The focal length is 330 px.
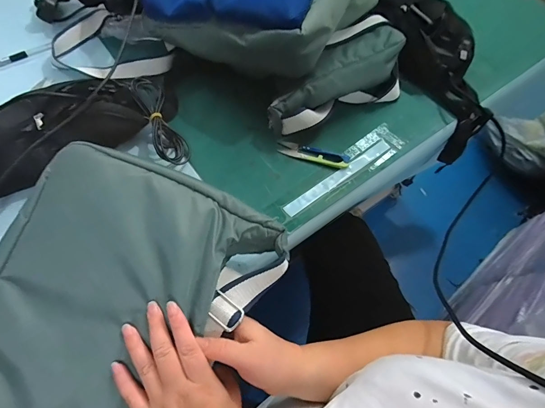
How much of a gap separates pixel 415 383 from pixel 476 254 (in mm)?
1161

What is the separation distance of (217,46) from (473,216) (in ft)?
4.038

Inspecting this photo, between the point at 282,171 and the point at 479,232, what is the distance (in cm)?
112.1

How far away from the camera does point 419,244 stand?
131.1cm

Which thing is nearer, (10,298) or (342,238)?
(10,298)

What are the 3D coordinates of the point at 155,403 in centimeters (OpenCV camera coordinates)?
(-10.9, 18.6, 30.8)

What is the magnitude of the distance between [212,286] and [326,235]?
13.99 inches

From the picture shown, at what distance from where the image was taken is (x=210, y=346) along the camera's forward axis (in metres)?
0.326

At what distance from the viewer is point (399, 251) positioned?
1378 millimetres

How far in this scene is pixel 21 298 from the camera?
1.059 ft

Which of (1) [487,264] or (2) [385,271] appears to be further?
(1) [487,264]

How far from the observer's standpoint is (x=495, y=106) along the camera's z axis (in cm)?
127.0

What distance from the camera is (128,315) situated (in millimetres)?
340

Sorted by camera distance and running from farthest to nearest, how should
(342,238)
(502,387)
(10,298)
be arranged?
(342,238) → (10,298) → (502,387)

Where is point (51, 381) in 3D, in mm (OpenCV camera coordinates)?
(-213, 172, 316)

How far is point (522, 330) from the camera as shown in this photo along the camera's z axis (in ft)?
2.194

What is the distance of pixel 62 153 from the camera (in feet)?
1.190

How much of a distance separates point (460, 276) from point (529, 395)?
109.2 cm

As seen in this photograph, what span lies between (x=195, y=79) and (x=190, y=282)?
1.259 ft

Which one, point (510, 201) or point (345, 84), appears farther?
point (510, 201)

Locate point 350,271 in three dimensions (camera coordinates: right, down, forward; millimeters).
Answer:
(153, 132, 645)

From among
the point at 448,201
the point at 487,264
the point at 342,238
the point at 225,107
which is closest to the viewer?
the point at 225,107

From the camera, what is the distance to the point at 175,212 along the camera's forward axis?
36.2cm
